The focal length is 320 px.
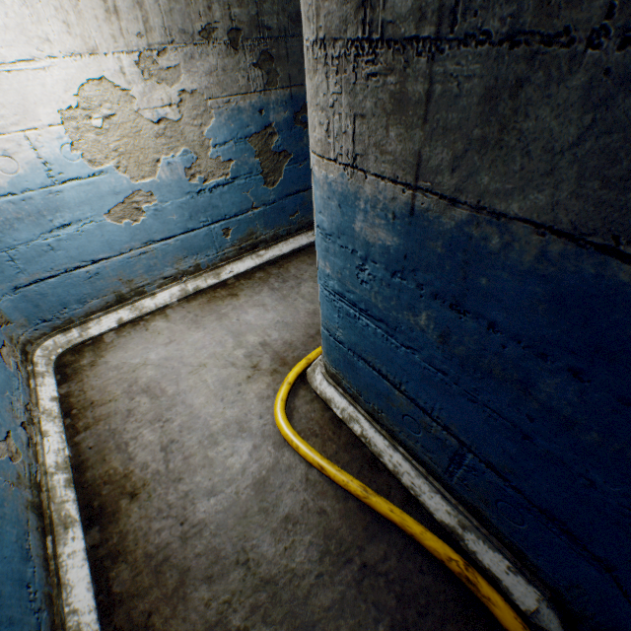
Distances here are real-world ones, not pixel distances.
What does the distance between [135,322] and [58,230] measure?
974mm

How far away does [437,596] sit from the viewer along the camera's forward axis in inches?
57.5

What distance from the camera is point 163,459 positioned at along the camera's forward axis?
2008 millimetres

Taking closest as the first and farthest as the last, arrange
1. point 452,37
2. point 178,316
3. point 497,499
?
point 452,37, point 497,499, point 178,316

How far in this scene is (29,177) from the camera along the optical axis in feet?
7.02

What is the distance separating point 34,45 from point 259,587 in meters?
3.24

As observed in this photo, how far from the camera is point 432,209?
956 millimetres

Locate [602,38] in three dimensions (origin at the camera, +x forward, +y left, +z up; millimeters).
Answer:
(542, -493, 475)

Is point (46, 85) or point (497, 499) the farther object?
point (46, 85)

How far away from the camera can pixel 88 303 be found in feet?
9.09

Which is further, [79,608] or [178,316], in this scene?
[178,316]

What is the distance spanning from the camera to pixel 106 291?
2.82 meters

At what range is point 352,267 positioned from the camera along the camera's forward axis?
4.64 feet

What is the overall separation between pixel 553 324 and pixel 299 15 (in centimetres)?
322

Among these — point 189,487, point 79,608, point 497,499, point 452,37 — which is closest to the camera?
point 452,37

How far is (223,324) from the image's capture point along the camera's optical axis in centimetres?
292

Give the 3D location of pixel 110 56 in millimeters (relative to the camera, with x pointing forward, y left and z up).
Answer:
(2088, 1354, 1713)

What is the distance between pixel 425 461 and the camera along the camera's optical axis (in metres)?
1.67

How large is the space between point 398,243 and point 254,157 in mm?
2445

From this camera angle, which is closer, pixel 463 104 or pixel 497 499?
pixel 463 104

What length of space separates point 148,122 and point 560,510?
3267 mm

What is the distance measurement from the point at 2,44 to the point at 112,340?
2.05m

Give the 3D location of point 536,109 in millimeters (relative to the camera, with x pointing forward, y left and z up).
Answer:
(654, -459, 426)
